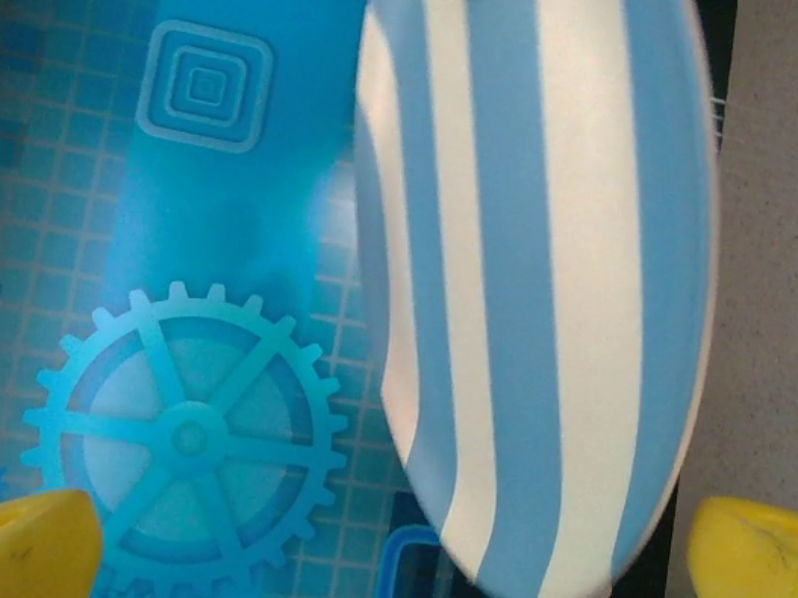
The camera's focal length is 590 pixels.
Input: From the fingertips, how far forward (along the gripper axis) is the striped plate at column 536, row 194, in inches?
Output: 2.6
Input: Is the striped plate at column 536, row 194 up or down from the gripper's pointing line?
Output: up
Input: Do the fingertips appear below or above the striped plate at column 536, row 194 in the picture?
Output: below
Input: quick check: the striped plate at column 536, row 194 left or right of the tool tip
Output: right
